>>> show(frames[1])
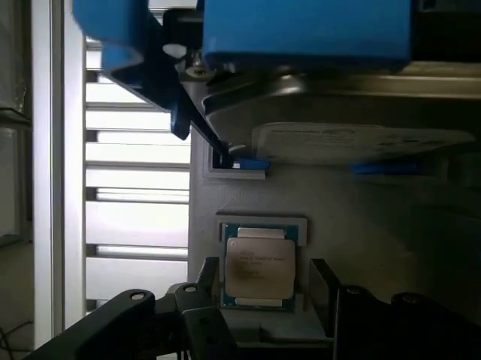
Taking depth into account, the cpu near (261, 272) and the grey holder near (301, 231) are 3 cm apart.
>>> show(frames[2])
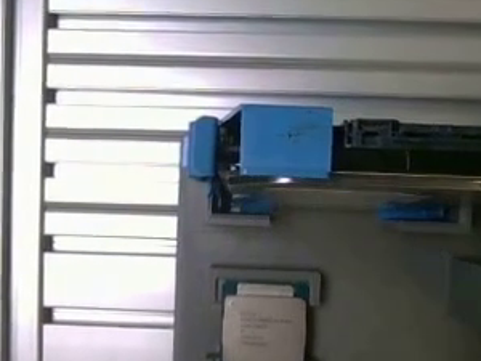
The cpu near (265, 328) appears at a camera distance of 32 cm.
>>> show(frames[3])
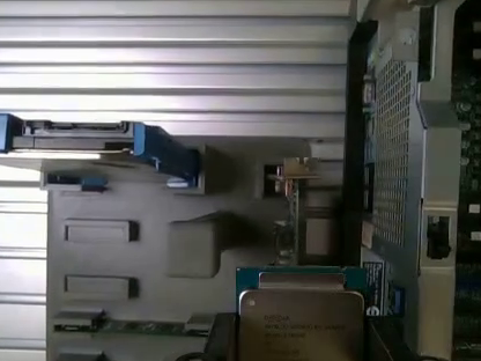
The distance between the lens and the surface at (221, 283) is 37 cm.
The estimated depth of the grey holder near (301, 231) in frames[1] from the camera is 18 cm.
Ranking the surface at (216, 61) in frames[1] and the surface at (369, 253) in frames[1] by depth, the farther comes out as the surface at (369, 253) in frames[1].
